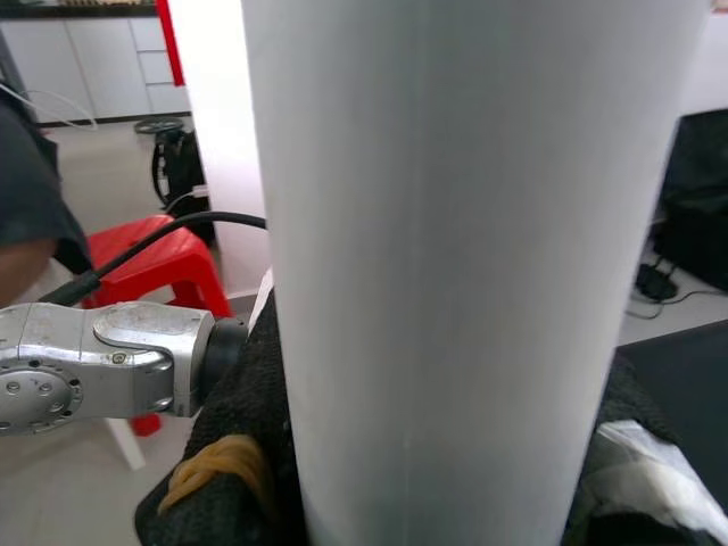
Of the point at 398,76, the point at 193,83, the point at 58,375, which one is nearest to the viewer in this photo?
the point at 398,76

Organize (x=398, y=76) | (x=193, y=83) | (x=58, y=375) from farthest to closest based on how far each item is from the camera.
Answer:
1. (x=193, y=83)
2. (x=58, y=375)
3. (x=398, y=76)

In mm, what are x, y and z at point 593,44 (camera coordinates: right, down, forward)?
(22, -21, 43)

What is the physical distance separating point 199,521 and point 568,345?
0.170 ft

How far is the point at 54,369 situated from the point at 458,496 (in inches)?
9.35

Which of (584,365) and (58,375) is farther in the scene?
(58,375)

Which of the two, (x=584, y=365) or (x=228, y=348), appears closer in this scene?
(x=584, y=365)

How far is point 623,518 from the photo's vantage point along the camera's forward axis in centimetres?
6.3

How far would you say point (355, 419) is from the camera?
0.199 ft

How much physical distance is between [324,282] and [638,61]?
0.041 meters

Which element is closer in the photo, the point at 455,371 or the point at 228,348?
the point at 455,371

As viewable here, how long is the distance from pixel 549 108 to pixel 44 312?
27.5 centimetres

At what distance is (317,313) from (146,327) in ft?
0.725

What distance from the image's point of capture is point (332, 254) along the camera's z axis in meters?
0.055

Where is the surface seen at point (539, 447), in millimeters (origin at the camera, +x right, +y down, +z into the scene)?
(23, 24, 61)

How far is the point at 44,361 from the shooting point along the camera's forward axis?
226 millimetres

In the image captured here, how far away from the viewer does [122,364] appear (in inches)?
9.37

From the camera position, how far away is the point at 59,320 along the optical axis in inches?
9.49

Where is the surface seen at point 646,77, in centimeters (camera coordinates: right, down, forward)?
(2.9, -1.9, 4.7)

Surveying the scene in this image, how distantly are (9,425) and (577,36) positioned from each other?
0.285 m

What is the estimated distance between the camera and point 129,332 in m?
0.242

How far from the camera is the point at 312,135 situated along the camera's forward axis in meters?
0.051

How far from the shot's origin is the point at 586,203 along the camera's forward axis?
5.0cm
